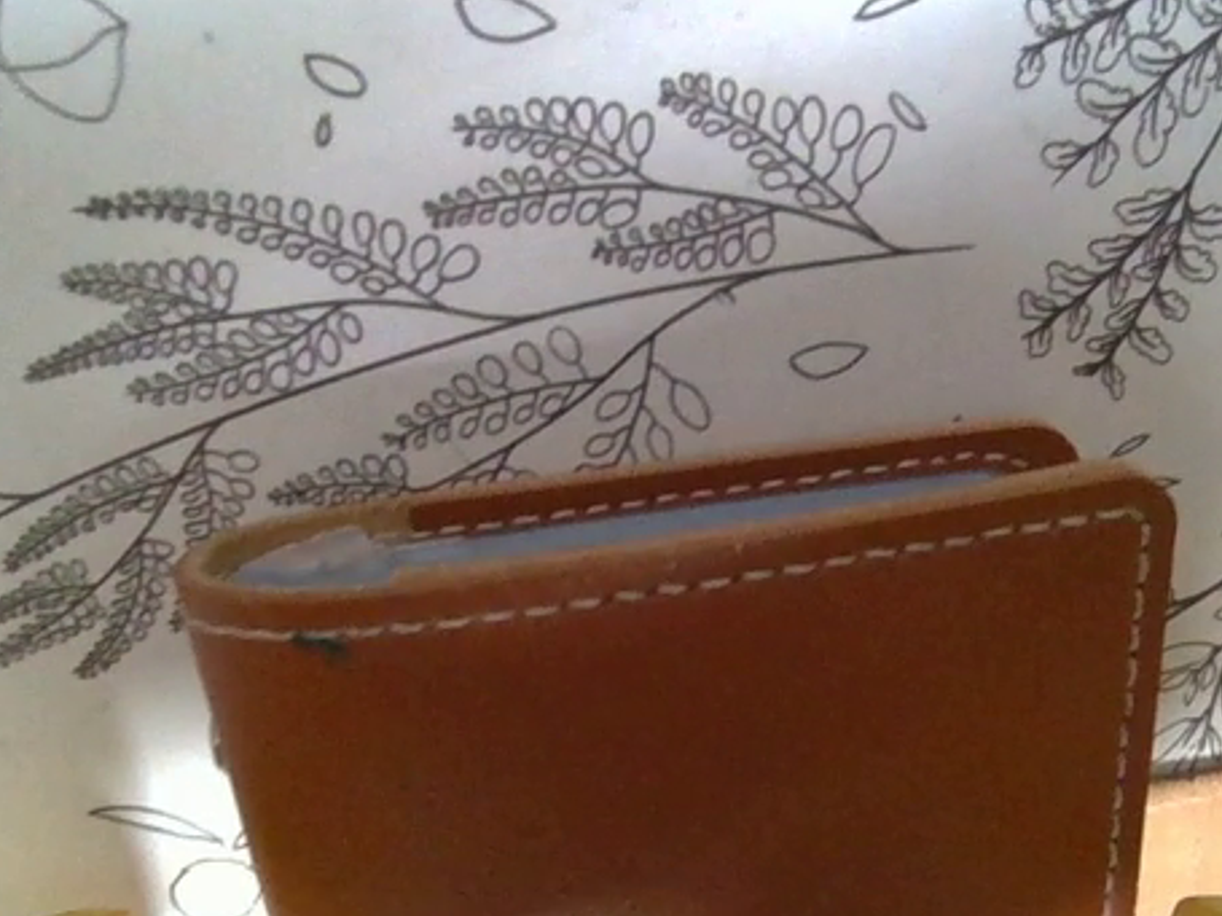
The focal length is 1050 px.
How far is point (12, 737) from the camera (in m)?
0.092
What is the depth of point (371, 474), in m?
0.088
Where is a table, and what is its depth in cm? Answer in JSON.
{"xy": [576, 84], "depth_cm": 8.0}
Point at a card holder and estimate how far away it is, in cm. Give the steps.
Pixel: (680, 812)
Endpoints: (243, 817), (1142, 817)
Size in pixels = 1142 - 243 = 899 px
Real size ≈ 7.4 cm
Depth = focal length · real size / size in pixels = 1050 · 7.4 / 899 = 8.6 cm
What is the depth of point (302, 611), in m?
0.072
